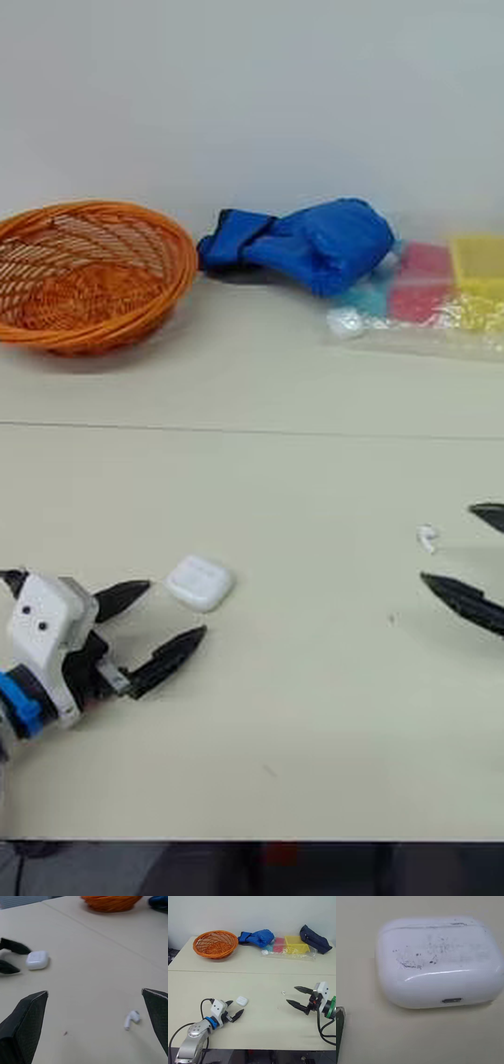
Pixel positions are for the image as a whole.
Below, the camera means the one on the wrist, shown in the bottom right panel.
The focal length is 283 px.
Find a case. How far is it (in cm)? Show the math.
Pixel: (440, 962)
Edges: (376, 965), (503, 959)
Size in the image = √((503 − 376)² + (965 − 959)²) = 127 px
True size ≈ 4.8 cm
Distance = focal length × true size ÷ size in the image = 283 × 4.8 ÷ 127 = 10.7 cm
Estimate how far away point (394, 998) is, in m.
0.101
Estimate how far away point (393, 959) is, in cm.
10.1
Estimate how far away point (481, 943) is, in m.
0.110
